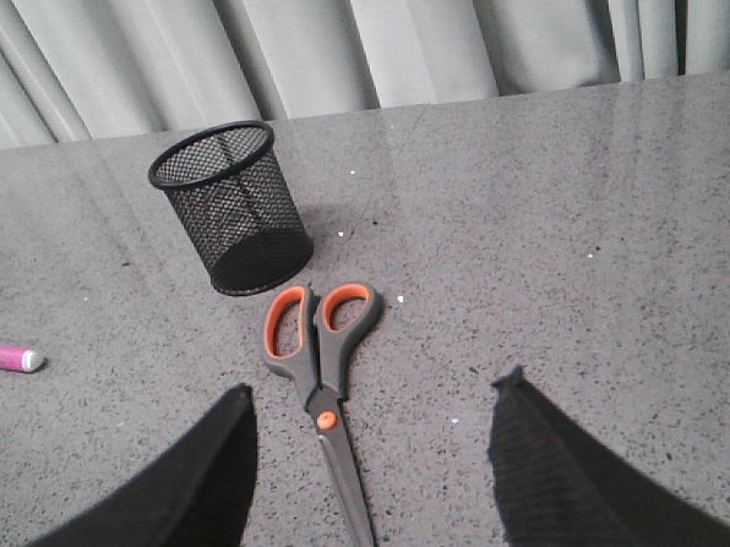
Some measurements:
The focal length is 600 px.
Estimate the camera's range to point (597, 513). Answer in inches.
Around 3 inches.
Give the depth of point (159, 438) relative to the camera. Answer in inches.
Around 14 inches.
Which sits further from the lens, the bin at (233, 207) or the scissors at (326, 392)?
The bin.
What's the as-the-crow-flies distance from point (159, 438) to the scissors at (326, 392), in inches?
Around 4 inches.
